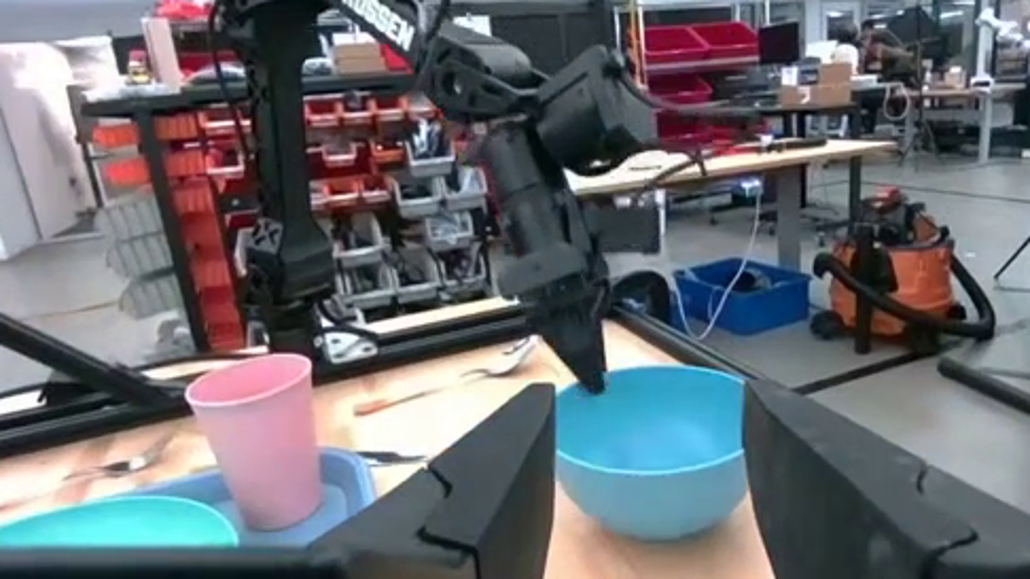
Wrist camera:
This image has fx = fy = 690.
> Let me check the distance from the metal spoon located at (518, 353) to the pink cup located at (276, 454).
32.6 cm
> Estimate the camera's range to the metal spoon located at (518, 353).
74.5 cm
